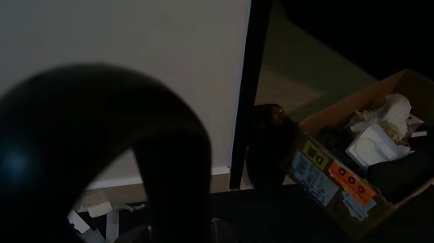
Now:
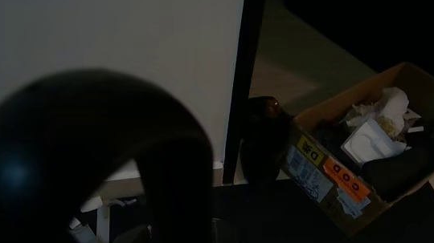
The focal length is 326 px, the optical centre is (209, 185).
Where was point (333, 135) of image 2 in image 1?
[338, 140]
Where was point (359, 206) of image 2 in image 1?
[365, 208]
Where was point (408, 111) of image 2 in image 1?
[411, 116]
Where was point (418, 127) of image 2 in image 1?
[421, 131]
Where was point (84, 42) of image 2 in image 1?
[98, 50]
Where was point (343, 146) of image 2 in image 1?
[348, 150]
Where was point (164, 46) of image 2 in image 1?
[173, 54]
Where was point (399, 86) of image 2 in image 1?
[401, 92]
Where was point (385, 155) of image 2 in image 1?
[389, 158]
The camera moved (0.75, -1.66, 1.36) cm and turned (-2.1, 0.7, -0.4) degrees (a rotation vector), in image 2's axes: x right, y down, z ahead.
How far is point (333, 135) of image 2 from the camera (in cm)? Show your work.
Match in image 1: (338, 140)
Lens distortion: small
With the camera's turn undone = (338, 140) rotated by (2.1, -0.7, 0.4) degrees = (334, 129)
Parallax in y = 129 − 135 = -6 px, too small to triangulate
Estimated depth ≈ 73.8 cm
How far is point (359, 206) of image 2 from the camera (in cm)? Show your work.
Match in image 1: (365, 208)
Lens distortion: small
With the camera's turn undone = (365, 208) rotated by (2.1, -0.7, 0.4) degrees = (360, 197)
Parallax in y = 197 − 206 = -9 px, too small to triangulate
Estimated depth ≈ 66.1 cm
